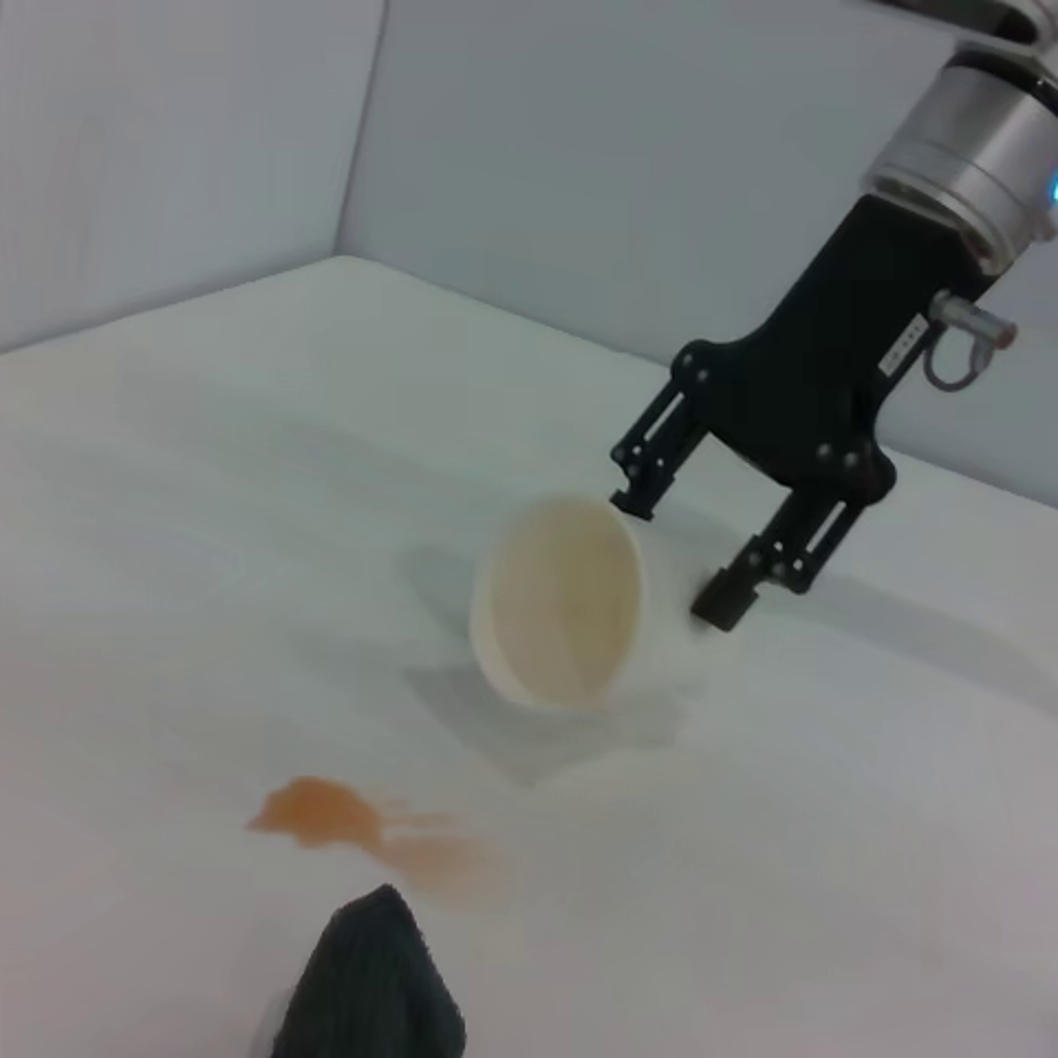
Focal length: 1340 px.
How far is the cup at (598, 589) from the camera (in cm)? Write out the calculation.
True size: about 7.5 cm
Endpoints: (598, 501), (598, 710)
Apparent size = 710 - 501 = 209 px
Depth = focal length * true size / apparent size = 1340 * 7.5 / 209 = 48.1 cm
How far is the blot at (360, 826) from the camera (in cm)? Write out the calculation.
True size: about 6.9 cm
Endpoints: (272, 795), (484, 870)
Apparent size = sqrt((484 - 272)^2 + (870 - 795)^2) = 225 px
Depth = focal length * true size / apparent size = 1340 * 6.9 / 225 = 41.1 cm
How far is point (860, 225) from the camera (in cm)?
45.2
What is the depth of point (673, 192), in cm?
86.9
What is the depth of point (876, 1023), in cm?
39.2
